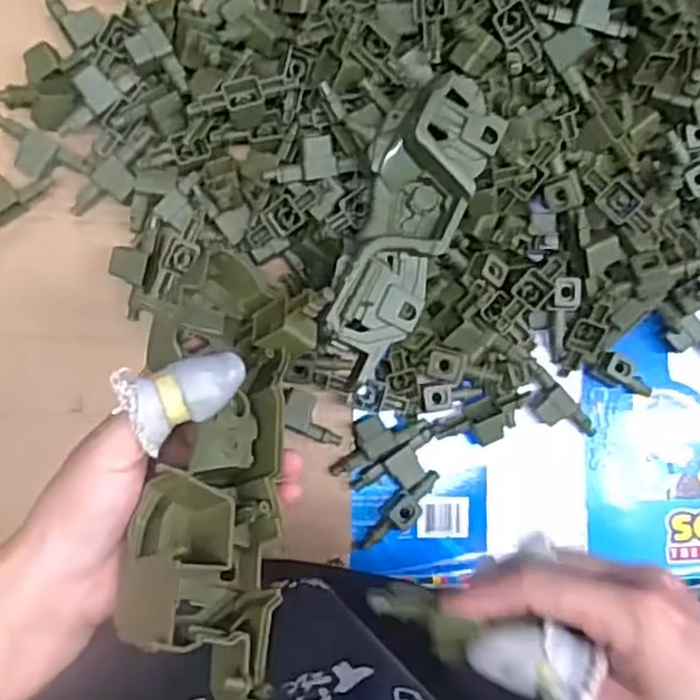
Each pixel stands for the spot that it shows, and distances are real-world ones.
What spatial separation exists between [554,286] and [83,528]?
326 millimetres

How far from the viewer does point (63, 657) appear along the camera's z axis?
0.282m

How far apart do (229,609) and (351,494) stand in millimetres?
198

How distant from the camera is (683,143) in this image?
0.497 m

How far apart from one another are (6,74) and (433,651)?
0.439 m

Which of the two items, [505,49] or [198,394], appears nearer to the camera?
[198,394]

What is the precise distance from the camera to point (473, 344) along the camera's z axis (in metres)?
0.488

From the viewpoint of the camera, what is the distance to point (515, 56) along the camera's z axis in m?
0.461

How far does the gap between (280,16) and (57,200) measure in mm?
187

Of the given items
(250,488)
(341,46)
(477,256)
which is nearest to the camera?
(250,488)

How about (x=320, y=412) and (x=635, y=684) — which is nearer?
(x=635, y=684)

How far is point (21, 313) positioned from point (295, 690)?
1.038 feet

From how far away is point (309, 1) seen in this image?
1.526 feet

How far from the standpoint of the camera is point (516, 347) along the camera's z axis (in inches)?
19.43

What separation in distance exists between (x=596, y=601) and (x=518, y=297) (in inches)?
9.57

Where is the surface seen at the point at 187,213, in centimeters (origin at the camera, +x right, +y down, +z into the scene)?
(-10.3, -8.6, 47.1)

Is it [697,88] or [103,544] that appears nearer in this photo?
[103,544]

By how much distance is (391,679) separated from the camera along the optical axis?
0.271m

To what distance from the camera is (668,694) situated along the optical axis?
25.3cm

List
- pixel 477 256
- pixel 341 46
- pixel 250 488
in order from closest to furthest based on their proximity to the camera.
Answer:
pixel 250 488, pixel 341 46, pixel 477 256

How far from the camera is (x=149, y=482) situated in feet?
0.960

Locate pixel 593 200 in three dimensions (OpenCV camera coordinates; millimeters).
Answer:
(153, -94, 480)

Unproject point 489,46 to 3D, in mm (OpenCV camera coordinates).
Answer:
(83, -181, 452)
